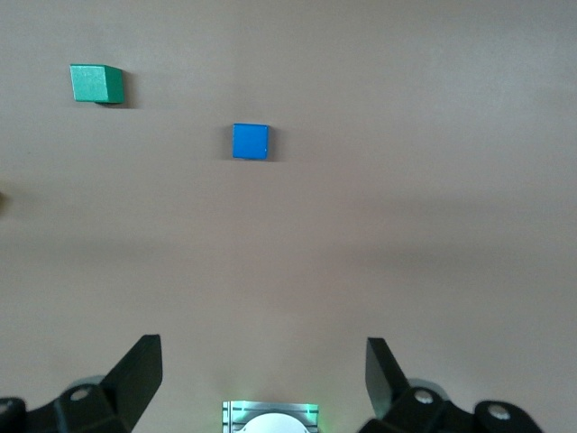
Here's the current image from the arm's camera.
- gripper-frame up/down to the blue block at (x=249, y=137): up by 5 in
- required lateral move for the blue block at (x=249, y=137): left
- TCP advance needed to reach the blue block at (x=249, y=137): 15 in
